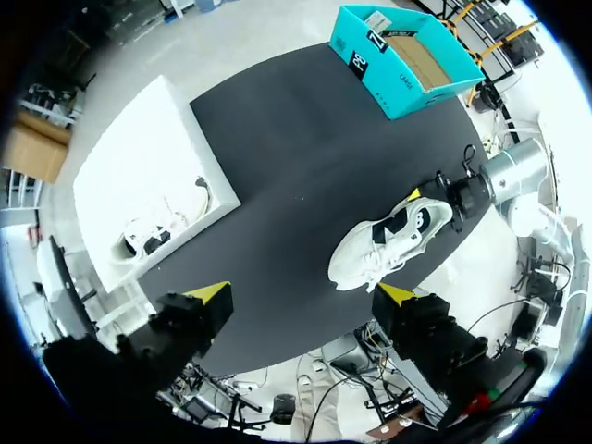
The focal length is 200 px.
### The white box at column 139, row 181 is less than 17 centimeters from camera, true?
nope

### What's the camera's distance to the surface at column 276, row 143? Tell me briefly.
About 39.2 centimeters.

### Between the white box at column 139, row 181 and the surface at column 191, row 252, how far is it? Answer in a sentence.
The distance is about 24.0 centimeters.

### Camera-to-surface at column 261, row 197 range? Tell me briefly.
Roughly 39.5 centimeters from the viewpoint.

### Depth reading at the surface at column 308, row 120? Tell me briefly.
39.5 centimeters from the camera.

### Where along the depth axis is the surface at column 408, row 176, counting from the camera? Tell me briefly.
Around 41.9 centimeters.

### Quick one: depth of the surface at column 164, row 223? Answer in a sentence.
The surface at column 164, row 223 sits about 31.4 centimeters away.

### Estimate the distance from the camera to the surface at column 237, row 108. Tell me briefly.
38.0 centimeters from the camera.

